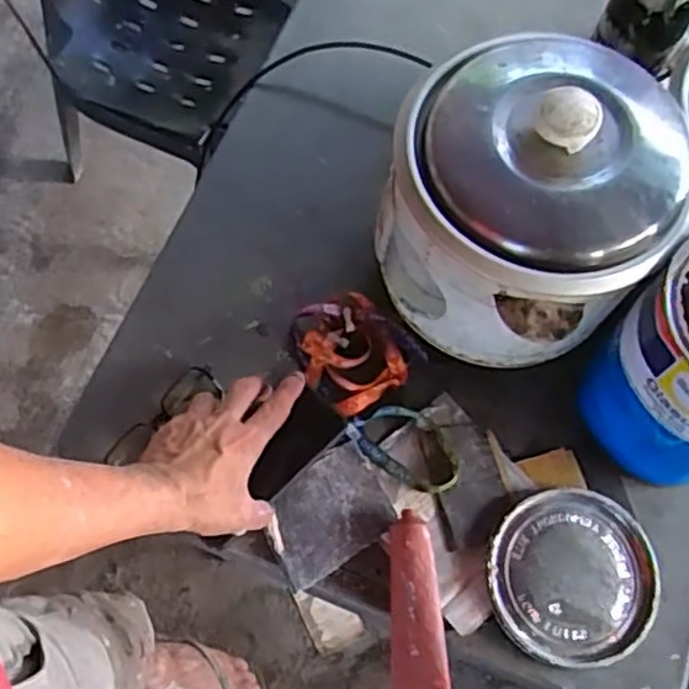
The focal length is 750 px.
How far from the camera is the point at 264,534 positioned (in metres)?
0.67

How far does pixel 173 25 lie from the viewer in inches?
51.88

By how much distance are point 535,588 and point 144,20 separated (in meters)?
1.12

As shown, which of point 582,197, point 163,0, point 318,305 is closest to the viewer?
point 582,197

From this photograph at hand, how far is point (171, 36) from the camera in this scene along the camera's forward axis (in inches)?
51.31

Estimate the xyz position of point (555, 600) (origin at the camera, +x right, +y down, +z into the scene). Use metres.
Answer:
(0.189, 0.231, 0.677)

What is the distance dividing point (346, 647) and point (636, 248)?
97.5 cm

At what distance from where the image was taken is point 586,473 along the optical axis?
28.93 inches

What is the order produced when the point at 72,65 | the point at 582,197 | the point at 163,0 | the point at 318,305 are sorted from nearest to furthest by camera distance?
the point at 582,197 < the point at 318,305 < the point at 72,65 < the point at 163,0

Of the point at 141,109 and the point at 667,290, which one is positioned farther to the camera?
the point at 141,109

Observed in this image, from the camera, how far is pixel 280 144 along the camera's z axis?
856 millimetres

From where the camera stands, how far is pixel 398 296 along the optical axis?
0.72 metres

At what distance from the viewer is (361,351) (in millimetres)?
750

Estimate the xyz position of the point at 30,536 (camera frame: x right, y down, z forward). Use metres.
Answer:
(-0.176, 0.108, 0.411)

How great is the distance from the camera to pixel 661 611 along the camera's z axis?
0.69 meters

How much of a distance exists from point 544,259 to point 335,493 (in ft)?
0.92

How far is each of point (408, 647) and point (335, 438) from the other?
198 mm

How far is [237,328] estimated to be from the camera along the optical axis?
75.4 centimetres

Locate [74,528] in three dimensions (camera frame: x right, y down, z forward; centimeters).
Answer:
(-16.3, 11.1, 44.4)

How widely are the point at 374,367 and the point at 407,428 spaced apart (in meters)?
0.07

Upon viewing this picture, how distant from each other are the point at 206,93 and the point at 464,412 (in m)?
0.78

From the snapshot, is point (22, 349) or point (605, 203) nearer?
point (605, 203)

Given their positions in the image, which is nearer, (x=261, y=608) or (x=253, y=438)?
(x=253, y=438)
